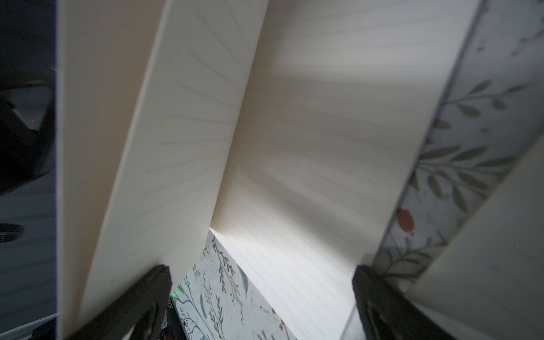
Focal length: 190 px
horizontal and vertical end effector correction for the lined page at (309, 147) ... right: 2.8cm, up: 4.4cm
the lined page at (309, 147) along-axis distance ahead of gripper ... 5.2cm
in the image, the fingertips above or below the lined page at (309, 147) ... below
